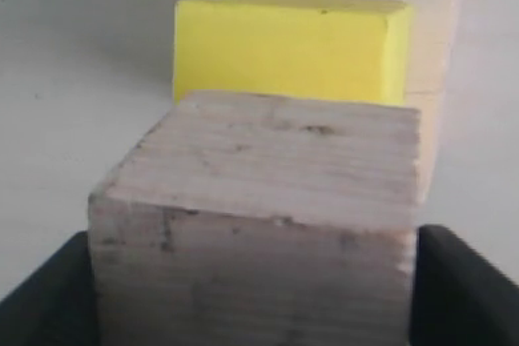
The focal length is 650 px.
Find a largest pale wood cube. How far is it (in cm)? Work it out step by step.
Location: (252, 230)
Edge pixels: (93, 263), (411, 272)
Size in the image = sqrt((411 - 93)^2 + (272 - 263)^2) = 318 px
Real size: about 4.6 cm
Distance from the camera = focal length * real size / size in the image = 650 * 4.6 / 318 = 9.4 cm
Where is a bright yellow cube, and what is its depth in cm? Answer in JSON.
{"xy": [332, 48], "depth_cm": 17.3}
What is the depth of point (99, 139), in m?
0.370
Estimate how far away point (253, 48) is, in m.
0.180
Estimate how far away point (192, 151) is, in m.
0.110
